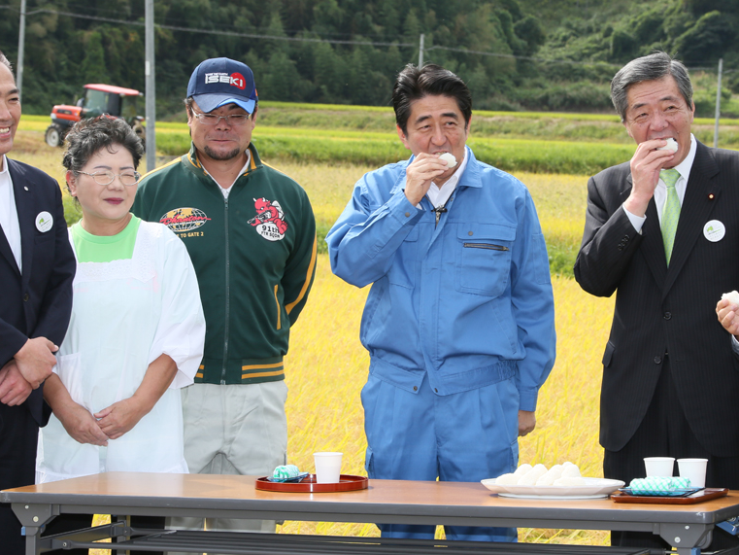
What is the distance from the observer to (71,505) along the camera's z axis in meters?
2.61

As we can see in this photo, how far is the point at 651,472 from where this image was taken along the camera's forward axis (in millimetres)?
2508

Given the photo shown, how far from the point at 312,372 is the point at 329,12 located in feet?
129

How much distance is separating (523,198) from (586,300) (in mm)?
7193

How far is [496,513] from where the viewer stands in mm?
2278

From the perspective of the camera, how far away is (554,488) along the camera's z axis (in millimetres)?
2400

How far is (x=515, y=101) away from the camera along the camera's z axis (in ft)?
132

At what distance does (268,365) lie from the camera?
12.5ft

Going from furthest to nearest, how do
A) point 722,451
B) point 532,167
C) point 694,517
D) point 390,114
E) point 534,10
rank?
point 534,10, point 390,114, point 532,167, point 722,451, point 694,517

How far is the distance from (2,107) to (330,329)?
6007mm

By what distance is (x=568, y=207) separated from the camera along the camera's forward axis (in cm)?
1870

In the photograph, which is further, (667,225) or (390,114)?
(390,114)

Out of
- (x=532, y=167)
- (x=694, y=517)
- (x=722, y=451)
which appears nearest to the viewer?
(x=694, y=517)

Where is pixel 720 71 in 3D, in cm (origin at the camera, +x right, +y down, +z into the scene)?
(1315, -772, 3282)

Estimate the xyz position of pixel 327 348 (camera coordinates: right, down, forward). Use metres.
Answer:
(-0.38, 0.65, 8.23)

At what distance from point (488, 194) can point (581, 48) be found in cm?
4290

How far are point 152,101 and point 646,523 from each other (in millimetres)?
21274

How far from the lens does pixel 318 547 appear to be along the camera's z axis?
261cm

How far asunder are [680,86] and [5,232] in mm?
2501

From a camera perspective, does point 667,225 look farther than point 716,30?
No

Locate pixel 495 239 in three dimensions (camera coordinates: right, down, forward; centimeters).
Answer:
(47, -14, 332)

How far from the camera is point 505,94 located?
40491 millimetres

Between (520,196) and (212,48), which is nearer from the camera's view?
(520,196)
